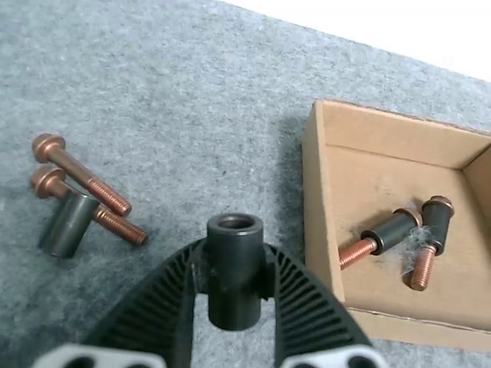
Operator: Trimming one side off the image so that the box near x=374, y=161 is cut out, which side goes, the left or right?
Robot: right
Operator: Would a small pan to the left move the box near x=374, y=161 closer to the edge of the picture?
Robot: yes
